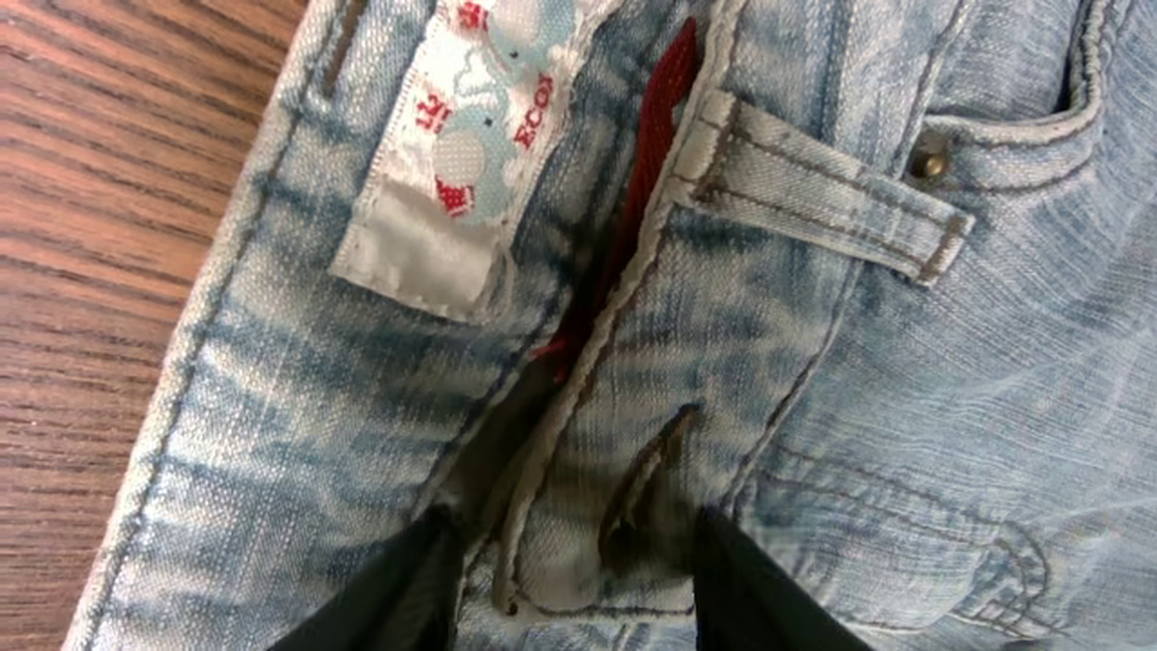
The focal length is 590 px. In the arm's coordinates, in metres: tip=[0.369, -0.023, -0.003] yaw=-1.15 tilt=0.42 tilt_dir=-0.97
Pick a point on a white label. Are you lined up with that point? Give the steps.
White label: pixel (479, 111)
Going straight down, the gripper lands at: (574, 534)
Offset right in the picture ≈ -0.012 m
Offset up in the picture ≈ 0.064 m
Picture right, in the arm's axes = (cos(yaw), sin(yaw)) = (cos(-1.15), sin(-1.15)) = (0.408, -0.913)
Picture up, in the arm's axes = (-sin(yaw), cos(yaw)) = (0.913, 0.408)
Move = offset right * picture right + offset up * picture up = -0.012 * (0.408, -0.913) + 0.064 * (0.913, 0.408) = (0.054, 0.037) m
New position = tip + move = (0.369, -0.023) + (0.054, 0.037) = (0.423, 0.014) m
Length of the move = sqrt(0.054^2 + 0.037^2) = 0.065 m
Lined up (within 0.02 m)? 0.065 >= 0.02, so no
